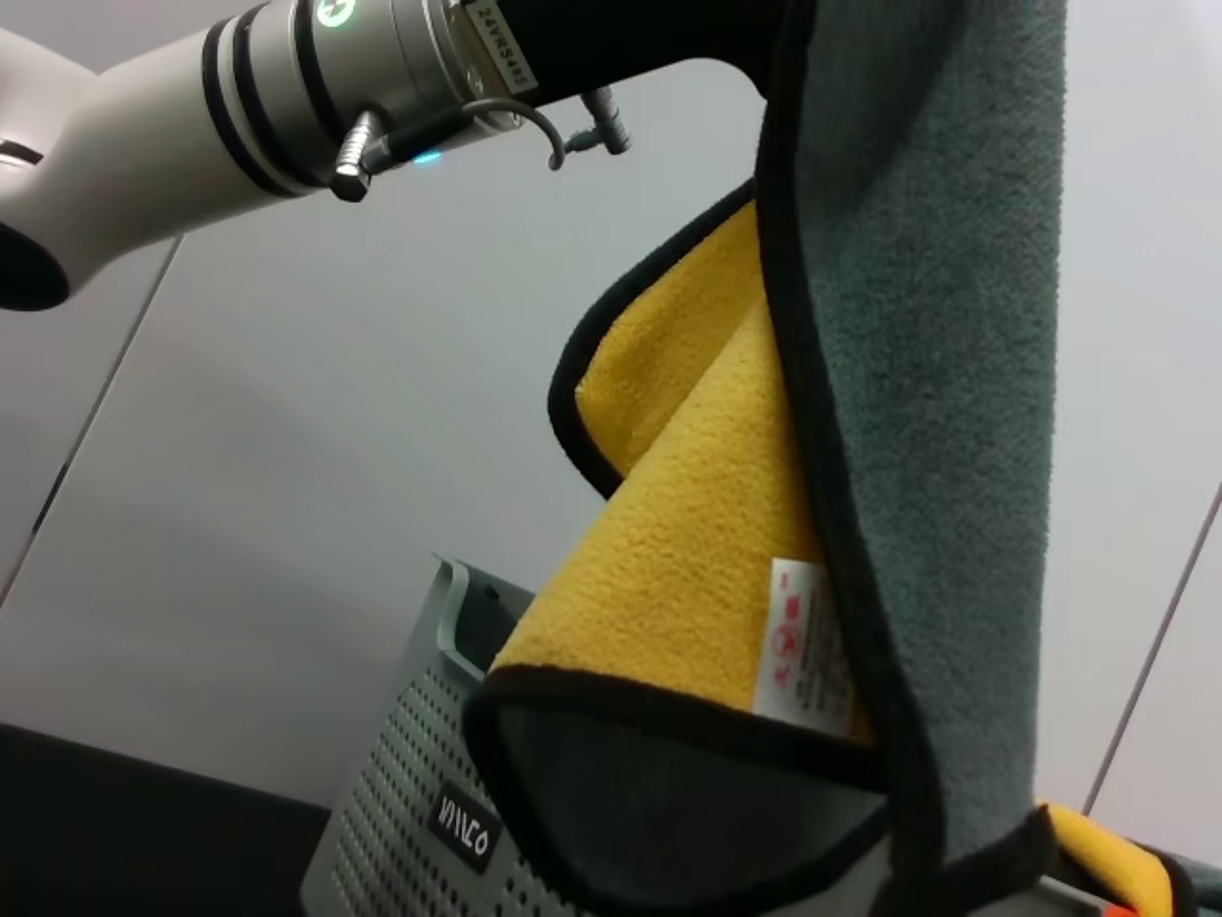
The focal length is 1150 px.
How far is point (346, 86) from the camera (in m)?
0.319
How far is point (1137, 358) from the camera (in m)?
0.651
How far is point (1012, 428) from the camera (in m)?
0.208
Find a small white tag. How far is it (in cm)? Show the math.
Location: (800, 640)
Edges: (801, 726), (824, 567)
Span in the image = √((824 − 801)² + (726 − 567)²) = 161 px
True span ≈ 2.7 cm
Distance = focal length × true span / span in the image = 1150 × 2.7 / 161 = 19.3 cm
